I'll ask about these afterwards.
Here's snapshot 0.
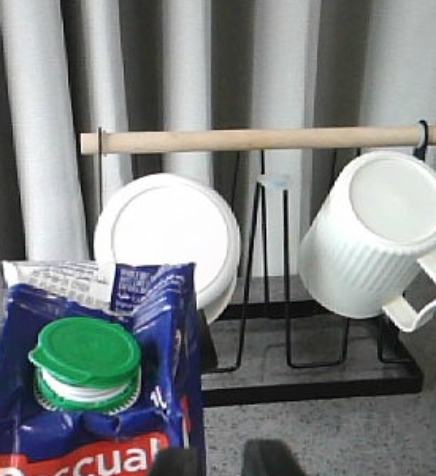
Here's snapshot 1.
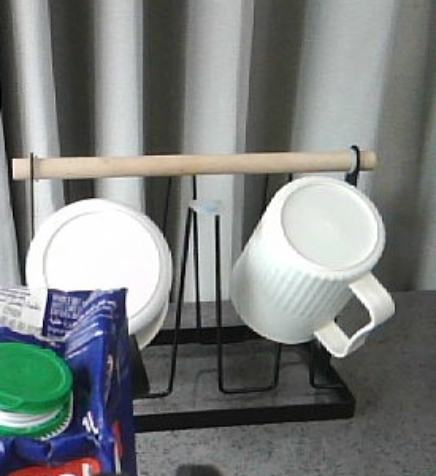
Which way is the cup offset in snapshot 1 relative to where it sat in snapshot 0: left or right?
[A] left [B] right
[A] left
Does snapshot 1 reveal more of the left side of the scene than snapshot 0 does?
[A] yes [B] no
[B] no
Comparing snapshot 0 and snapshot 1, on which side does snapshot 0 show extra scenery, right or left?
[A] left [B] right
[A] left
